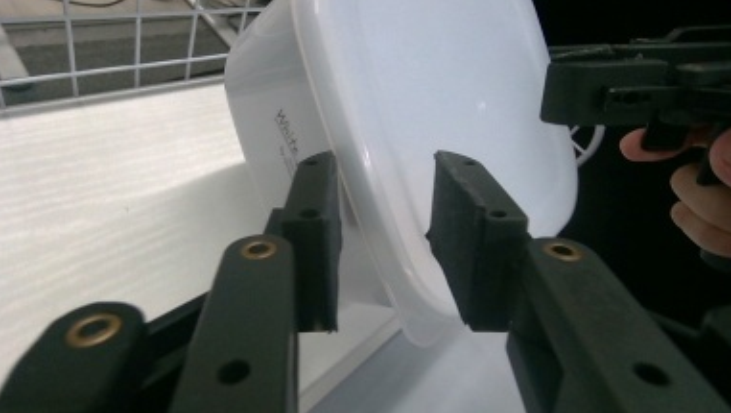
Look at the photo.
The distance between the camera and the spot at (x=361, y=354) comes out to 354 mm.
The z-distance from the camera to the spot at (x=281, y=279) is 67 mm.
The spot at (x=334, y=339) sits 353 mm from the camera.
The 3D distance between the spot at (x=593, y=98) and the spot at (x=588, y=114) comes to 6 mm.
